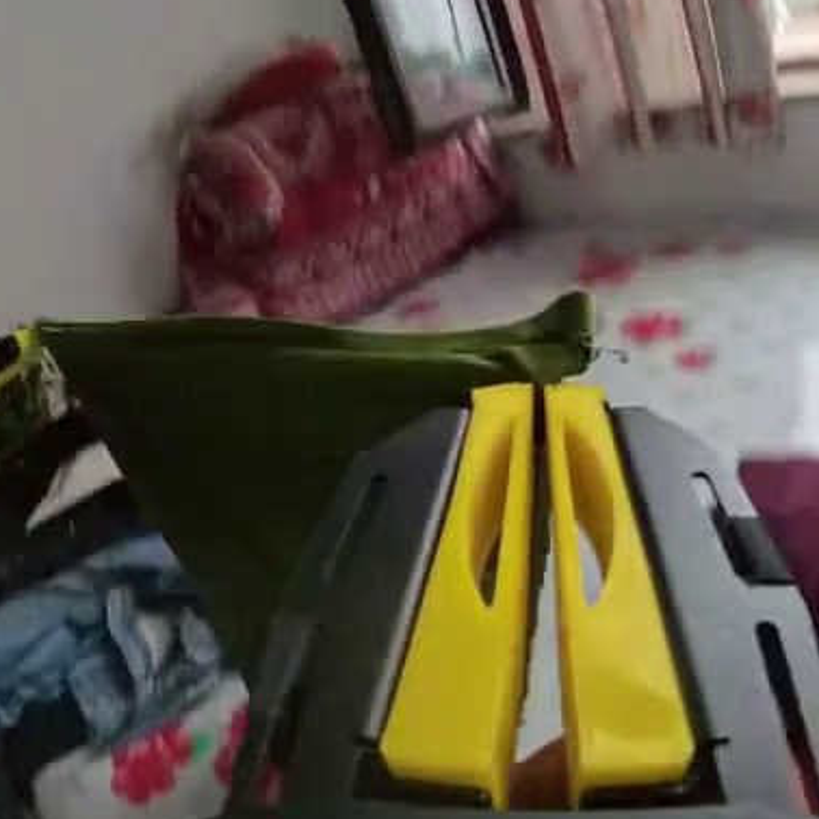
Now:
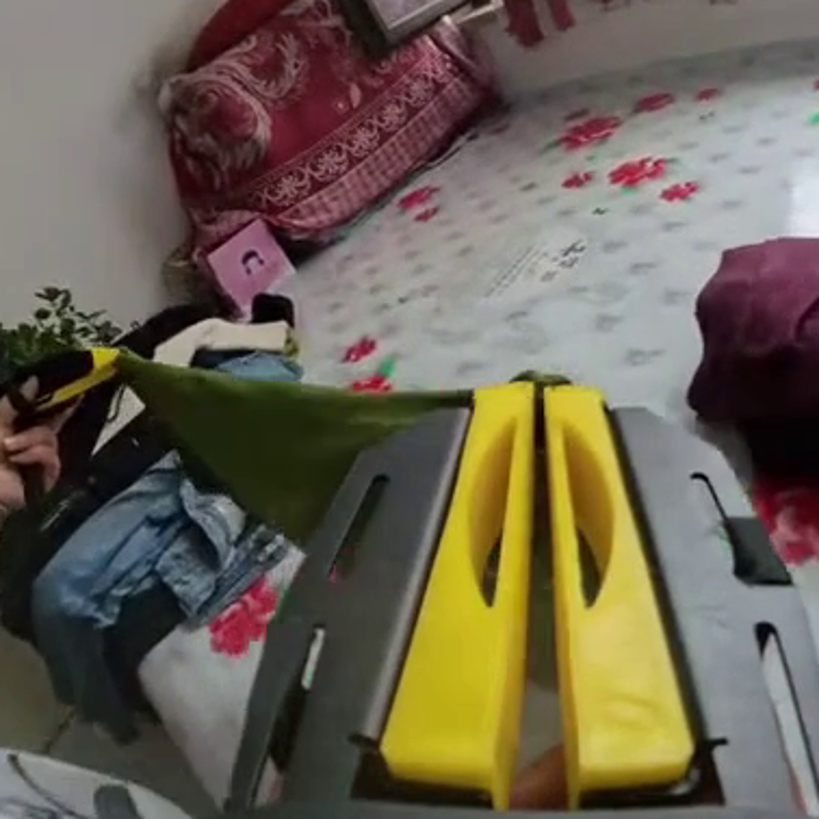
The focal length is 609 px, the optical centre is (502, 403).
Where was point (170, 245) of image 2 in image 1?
[160, 305]
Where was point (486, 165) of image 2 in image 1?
[495, 287]
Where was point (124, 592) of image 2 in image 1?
[30, 695]
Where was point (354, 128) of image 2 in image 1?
[366, 223]
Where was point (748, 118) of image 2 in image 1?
[774, 284]
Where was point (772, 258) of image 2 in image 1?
[798, 482]
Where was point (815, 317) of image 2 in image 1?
out of view
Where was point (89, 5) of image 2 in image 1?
[126, 39]
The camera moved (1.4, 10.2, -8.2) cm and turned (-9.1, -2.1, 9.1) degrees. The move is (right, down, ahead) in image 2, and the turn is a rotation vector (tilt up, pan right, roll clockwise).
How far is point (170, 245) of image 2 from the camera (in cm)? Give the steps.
Same point in image 1: (160, 305)
Lens distortion: too large to triangulate
Depth by eye ≈ 181.6 cm
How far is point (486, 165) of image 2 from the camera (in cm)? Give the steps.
Same point in image 1: (495, 287)
Lens distortion: too large to triangulate
Depth by eye ≈ 168.3 cm
